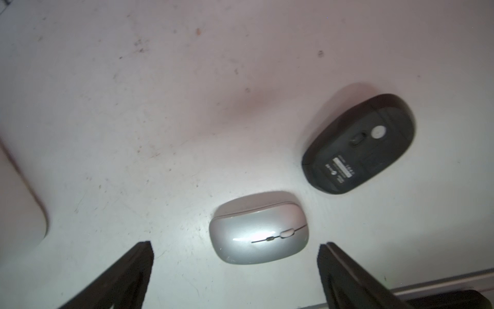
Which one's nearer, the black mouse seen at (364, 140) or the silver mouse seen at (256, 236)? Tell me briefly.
The black mouse, it seems.
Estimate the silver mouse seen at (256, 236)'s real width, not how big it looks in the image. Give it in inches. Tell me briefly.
Best guess: 2.4in.
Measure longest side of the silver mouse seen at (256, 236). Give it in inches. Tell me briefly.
Roughly 4.2in at its longest.
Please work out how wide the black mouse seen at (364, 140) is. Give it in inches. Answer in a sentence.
It measures about 2.3in.
